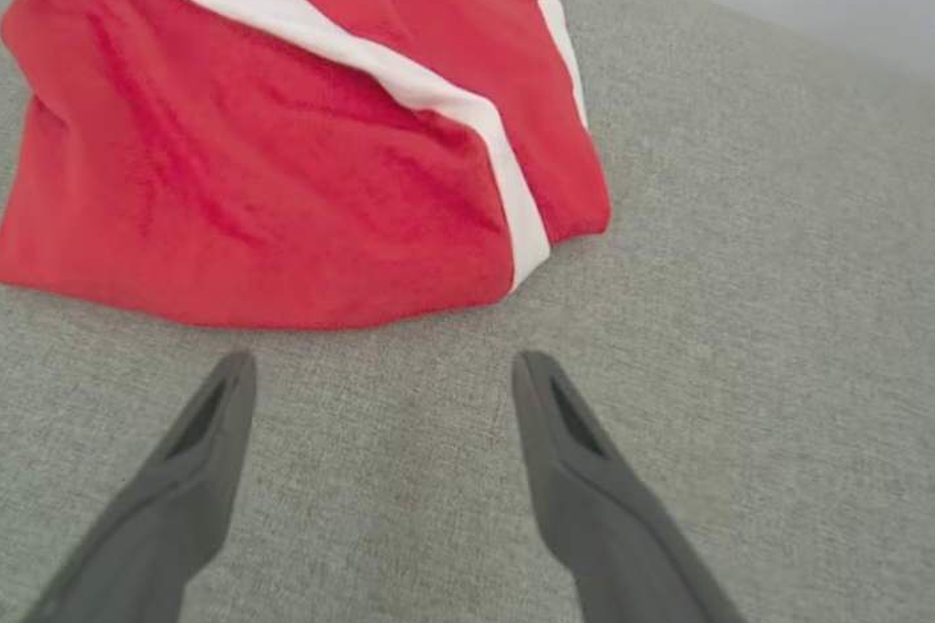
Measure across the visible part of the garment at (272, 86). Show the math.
Real size ≈ 16.2 cm
Edges: (23, 74), (582, 102)
Apparent size = sqrt((582 - 23)^2 + (102 - 74)^2) = 560 px
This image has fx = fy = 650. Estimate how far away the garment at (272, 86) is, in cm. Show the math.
Distance from the camera = focal length * real size / apparent size = 650 * 16.2 / 560 = 18.8 cm
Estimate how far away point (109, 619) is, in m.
0.063
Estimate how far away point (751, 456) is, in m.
0.167
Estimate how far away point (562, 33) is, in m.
0.232
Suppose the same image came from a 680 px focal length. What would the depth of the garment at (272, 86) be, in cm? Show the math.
Distance from the camera = focal length * real size / apparent size = 680 * 16.2 / 560 = 19.7 cm
